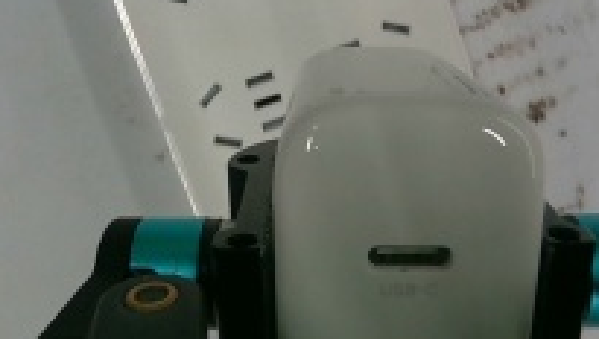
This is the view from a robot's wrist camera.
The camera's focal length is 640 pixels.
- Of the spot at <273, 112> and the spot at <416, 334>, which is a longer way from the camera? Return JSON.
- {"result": "spot at <273, 112>"}
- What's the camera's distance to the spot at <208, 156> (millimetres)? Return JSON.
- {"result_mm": 178}
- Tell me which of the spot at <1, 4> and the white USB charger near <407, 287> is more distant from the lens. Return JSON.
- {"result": "spot at <1, 4>"}
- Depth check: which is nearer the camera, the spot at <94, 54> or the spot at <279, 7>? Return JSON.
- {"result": "spot at <279, 7>"}
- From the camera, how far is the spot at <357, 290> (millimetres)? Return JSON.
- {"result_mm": 75}
